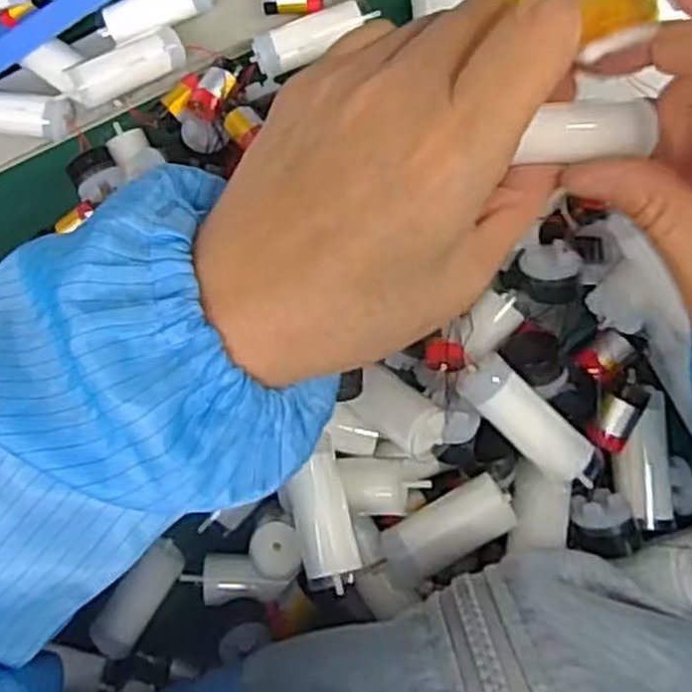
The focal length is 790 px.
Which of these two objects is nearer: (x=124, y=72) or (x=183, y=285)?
(x=183, y=285)

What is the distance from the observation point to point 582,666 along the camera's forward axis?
0.816ft

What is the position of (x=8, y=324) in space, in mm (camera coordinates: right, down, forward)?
(-104, -6, 233)

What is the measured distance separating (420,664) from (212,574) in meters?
0.122

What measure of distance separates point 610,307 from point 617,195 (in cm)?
9.7

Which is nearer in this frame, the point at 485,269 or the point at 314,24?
the point at 485,269

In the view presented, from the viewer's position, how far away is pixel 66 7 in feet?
1.023

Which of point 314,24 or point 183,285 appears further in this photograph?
point 314,24

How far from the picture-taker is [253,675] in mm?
307

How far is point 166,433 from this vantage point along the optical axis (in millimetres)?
211

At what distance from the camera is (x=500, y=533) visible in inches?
12.95

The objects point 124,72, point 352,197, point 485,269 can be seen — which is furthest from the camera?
point 124,72

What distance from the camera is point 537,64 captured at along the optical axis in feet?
0.640

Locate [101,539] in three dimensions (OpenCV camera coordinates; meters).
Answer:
(-0.075, 0.056, 0.248)

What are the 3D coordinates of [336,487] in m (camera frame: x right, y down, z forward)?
(-0.007, 0.049, 0.316)

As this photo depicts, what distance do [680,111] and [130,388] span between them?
0.605 feet

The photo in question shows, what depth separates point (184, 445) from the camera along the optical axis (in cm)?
21.3

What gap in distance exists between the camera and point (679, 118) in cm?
25.3

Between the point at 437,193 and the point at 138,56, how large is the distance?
0.576 feet

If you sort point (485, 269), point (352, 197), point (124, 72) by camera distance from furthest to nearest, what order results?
1. point (124, 72)
2. point (485, 269)
3. point (352, 197)

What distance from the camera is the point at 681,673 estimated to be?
0.283 metres
